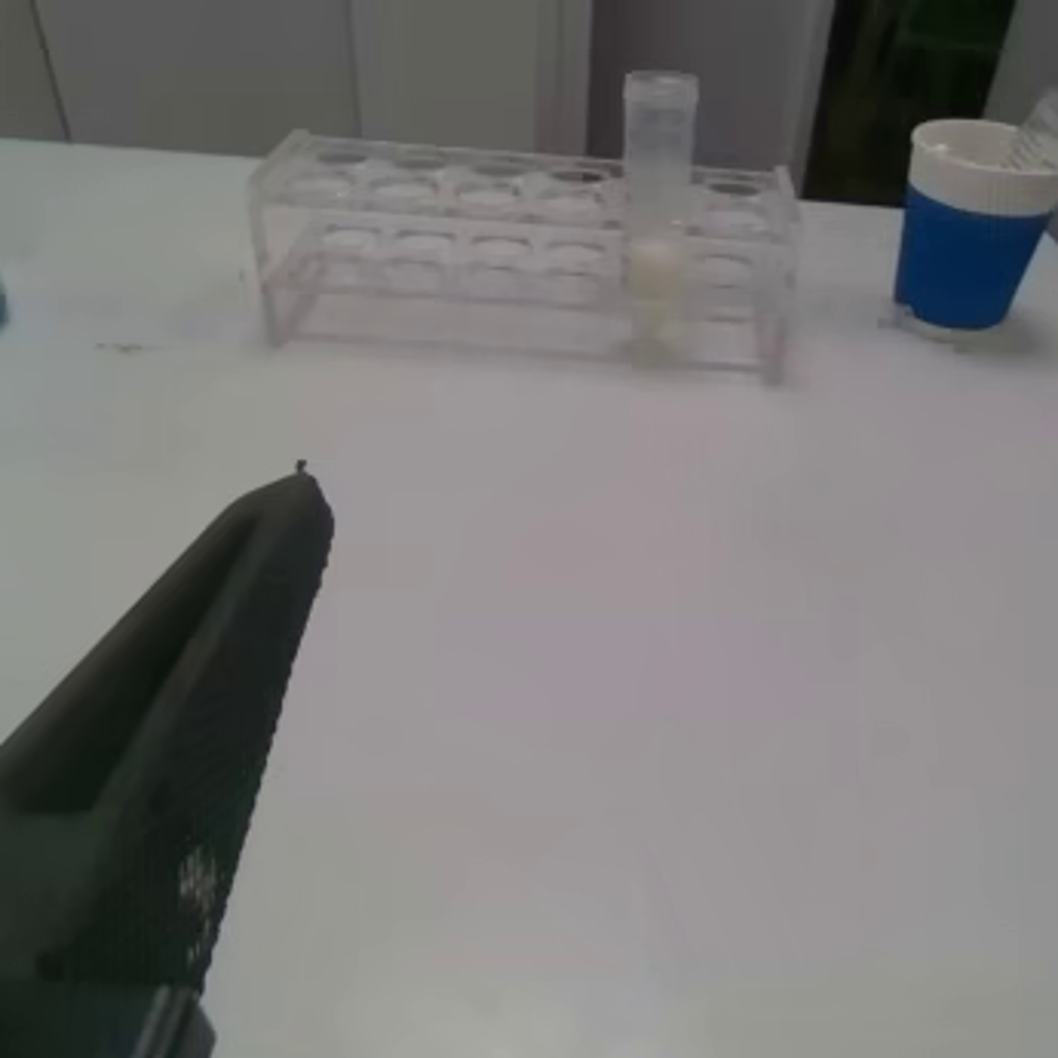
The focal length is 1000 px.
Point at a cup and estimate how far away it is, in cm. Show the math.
Position in the image: (976, 200)
Opposite edges: (972, 328), (996, 124)
Size in the image = √((996 - 972)² + (328 - 124)²) = 205 px
Real size ≈ 10.1 cm
Depth = focal length × real size / size in the image = 1000 × 10.1 / 205 = 49.3 cm
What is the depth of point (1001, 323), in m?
0.523
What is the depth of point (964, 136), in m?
0.491
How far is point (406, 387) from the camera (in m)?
0.435
